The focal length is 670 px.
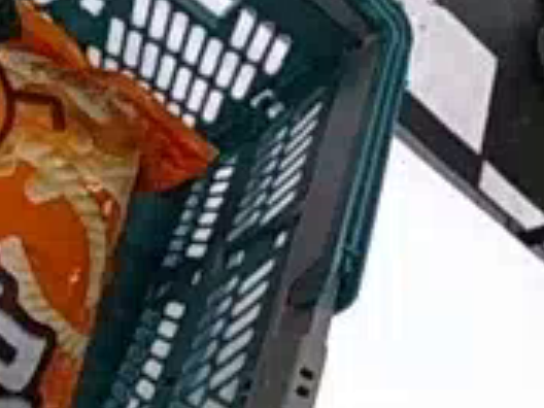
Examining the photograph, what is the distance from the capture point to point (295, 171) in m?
0.262

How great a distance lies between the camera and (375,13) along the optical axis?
0.251 metres

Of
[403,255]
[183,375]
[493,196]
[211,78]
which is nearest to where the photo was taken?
[183,375]

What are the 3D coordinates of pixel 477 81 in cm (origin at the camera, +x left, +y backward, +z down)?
(-61.2, -201.5, -36.3)

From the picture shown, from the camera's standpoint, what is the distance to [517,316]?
513 mm

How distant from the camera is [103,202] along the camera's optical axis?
26.1 centimetres

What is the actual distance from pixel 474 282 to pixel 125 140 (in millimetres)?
320

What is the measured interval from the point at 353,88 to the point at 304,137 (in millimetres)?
30

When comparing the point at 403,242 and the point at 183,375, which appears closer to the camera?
the point at 183,375

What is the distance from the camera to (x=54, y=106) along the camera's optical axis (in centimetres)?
25.3

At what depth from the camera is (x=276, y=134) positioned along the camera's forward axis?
0.975ft

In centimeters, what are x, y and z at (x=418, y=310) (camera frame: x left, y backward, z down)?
(-9.9, -45.0, 7.2)

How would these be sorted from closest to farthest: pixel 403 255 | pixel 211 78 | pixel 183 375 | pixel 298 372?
pixel 298 372
pixel 183 375
pixel 211 78
pixel 403 255

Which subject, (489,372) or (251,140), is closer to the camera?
(251,140)

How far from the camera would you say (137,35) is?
0.977 ft

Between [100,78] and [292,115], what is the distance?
8.3 cm

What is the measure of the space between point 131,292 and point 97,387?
0.157ft

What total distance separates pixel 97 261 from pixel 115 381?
2.69 inches

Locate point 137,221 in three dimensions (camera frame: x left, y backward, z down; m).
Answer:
(0.066, -0.328, 0.008)

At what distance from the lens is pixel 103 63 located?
31.9 cm

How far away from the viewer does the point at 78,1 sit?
29.3 centimetres

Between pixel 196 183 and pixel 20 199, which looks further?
pixel 196 183
